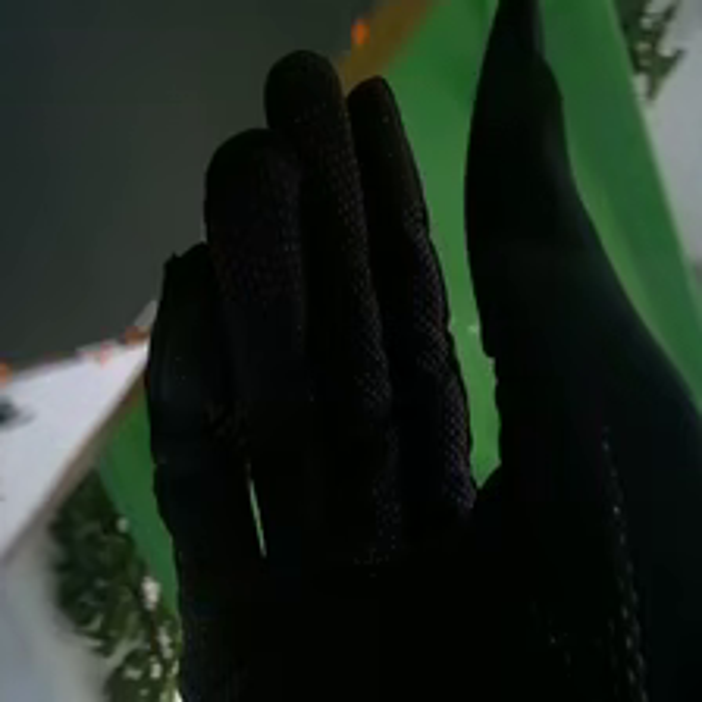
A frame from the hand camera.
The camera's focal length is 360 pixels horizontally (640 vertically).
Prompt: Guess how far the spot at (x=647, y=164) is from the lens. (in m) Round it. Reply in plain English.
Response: Looking through the camera, the spot at (x=647, y=164) is about 1.15 meters away.

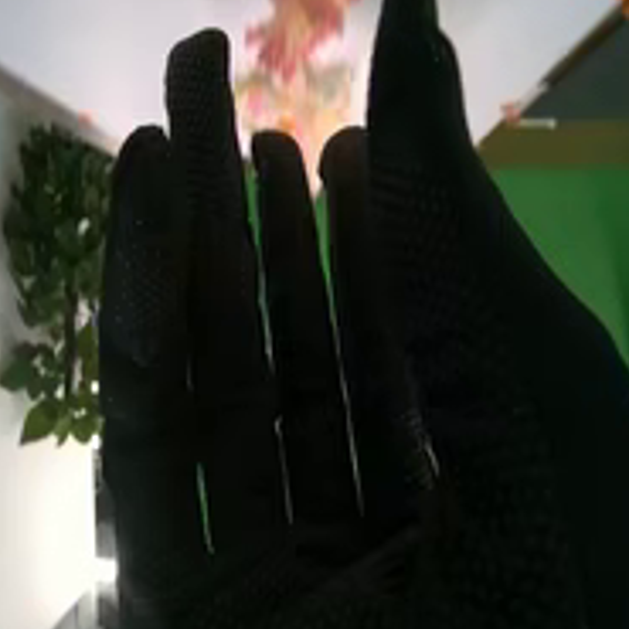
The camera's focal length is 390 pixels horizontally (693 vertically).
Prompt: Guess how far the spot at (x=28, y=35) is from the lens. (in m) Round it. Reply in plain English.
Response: Looking through the camera, the spot at (x=28, y=35) is about 0.18 meters away.

